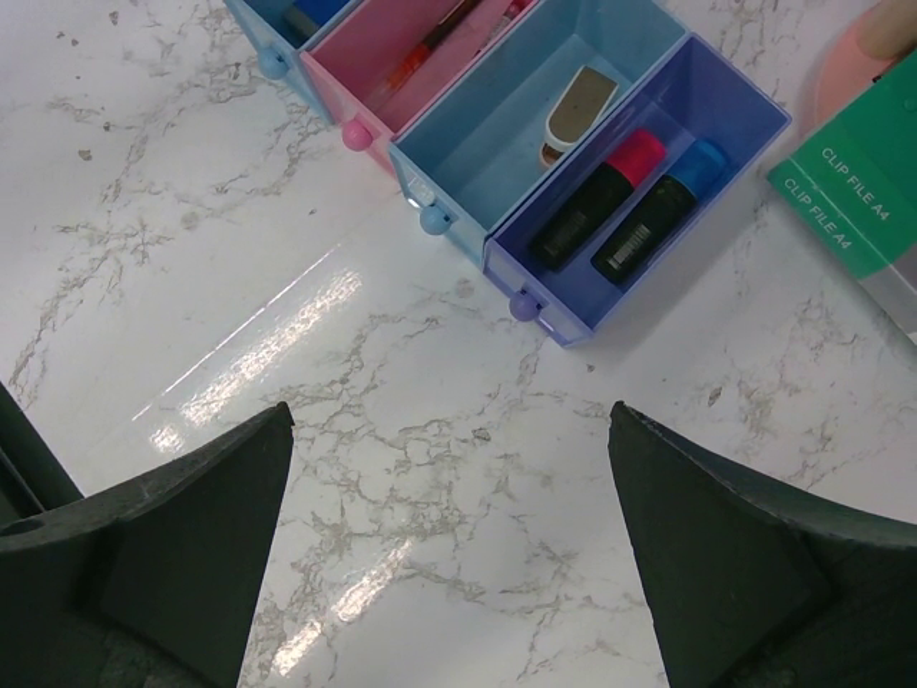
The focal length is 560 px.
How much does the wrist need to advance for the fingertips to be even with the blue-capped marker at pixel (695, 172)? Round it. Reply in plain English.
23 cm ahead.
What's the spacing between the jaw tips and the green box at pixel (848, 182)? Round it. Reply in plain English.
I estimate 31 cm.
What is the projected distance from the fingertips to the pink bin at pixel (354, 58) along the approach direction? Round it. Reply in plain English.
Still 28 cm.
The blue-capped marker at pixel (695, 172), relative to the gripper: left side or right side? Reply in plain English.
Easy: right.
